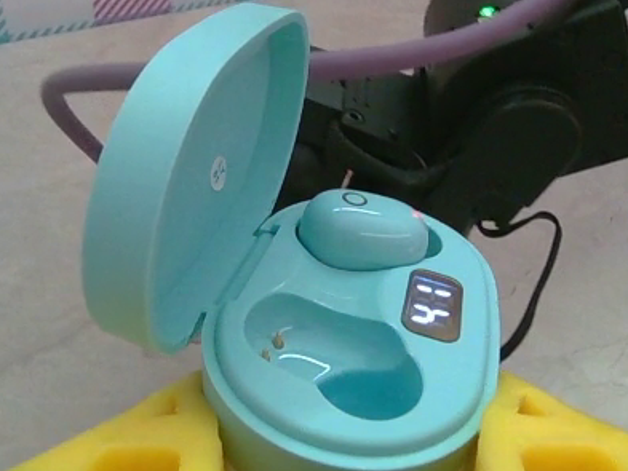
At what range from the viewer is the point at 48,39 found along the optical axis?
612 mm

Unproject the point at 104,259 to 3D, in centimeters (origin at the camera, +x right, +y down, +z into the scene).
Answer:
(-2.2, 0.2, 6.9)

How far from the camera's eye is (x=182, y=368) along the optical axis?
384 mm

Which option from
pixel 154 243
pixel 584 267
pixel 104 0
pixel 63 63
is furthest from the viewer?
pixel 104 0

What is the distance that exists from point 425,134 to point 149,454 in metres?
0.172

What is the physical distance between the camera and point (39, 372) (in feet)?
1.220

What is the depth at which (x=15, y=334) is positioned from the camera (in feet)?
1.270

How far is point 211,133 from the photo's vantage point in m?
0.085

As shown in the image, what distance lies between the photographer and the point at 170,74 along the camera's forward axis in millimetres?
68

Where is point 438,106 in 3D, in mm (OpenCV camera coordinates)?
(41, -43, 202)

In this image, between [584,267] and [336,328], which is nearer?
[336,328]

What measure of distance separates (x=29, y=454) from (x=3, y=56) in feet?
1.297

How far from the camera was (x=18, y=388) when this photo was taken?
1.196ft

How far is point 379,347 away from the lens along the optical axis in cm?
8.6

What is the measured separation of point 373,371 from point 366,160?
143 mm

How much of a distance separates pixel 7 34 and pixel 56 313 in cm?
36.5

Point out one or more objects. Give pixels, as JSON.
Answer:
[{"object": "light blue charging case", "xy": [352, 411]}, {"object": "lid", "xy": [187, 179]}]

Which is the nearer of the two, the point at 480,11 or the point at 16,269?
the point at 480,11
